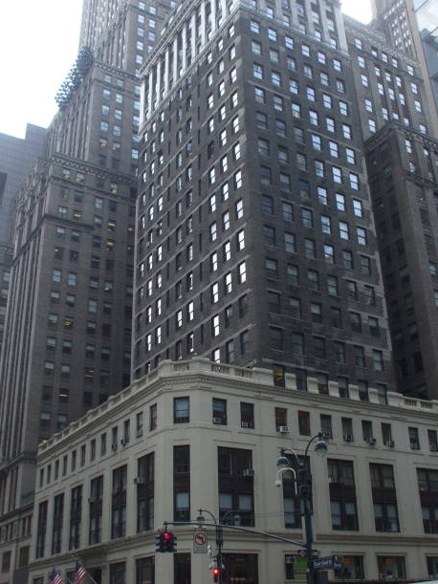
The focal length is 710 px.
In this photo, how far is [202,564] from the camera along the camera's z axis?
162 feet

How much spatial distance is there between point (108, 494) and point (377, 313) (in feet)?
108

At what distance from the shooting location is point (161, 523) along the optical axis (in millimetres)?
50987

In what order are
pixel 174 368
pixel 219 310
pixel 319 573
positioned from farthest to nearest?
pixel 219 310 > pixel 174 368 > pixel 319 573

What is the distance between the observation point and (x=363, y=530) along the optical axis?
5884cm

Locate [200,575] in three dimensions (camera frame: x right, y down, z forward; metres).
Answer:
(-1.28, 19.53, 49.09)

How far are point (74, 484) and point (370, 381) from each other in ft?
100

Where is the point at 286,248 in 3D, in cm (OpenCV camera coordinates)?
(669, -437, 7087)

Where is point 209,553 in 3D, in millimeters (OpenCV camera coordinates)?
(-606, 17548, 47807)

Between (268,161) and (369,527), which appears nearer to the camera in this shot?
(369,527)

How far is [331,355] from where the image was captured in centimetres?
6845

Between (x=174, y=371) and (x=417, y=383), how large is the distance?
32.3 meters

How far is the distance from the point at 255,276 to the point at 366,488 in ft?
69.9

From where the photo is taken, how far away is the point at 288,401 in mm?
60256

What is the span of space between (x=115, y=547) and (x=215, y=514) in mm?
11147

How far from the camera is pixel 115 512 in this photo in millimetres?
59887

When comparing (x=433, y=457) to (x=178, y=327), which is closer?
(x=433, y=457)

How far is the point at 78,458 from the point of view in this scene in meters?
70.1

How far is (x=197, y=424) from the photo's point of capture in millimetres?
54045

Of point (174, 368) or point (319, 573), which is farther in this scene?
point (174, 368)

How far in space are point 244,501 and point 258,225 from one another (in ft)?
90.0

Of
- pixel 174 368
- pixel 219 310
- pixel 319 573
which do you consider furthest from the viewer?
pixel 219 310

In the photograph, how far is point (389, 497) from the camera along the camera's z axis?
203 ft
